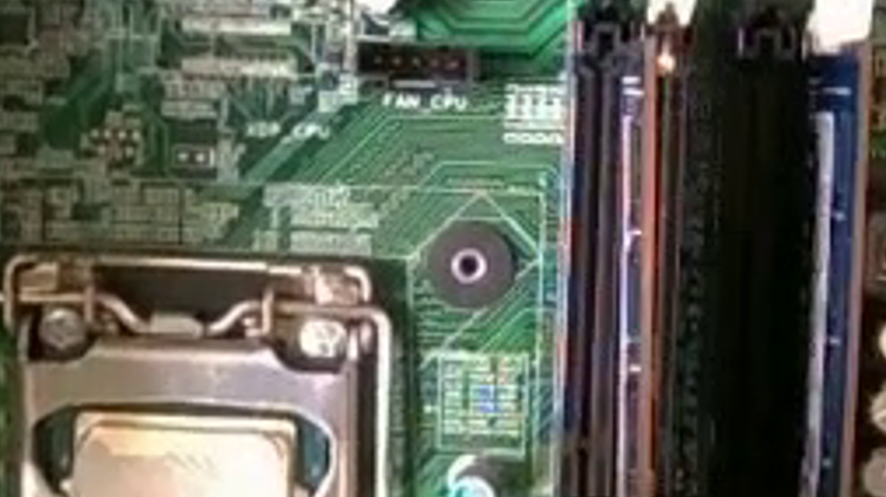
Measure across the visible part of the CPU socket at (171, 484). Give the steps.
Physical size: about 5.1 cm
Endpoints: (20, 491), (391, 475)
Size in the image = sqrt((391 - 20)^2 + (491 - 475)^2) = 371 px
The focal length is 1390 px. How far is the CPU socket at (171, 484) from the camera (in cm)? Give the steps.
Depth = focal length * physical size / size in the image = 1390 * 5.1 / 371 = 19.1 cm
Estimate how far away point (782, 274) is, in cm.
17.4
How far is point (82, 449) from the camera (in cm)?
18.8
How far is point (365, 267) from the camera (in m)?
0.191
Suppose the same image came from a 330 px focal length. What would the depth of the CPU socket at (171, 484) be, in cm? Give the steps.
Depth = focal length * physical size / size in the image = 330 * 5.1 / 371 = 4.5 cm
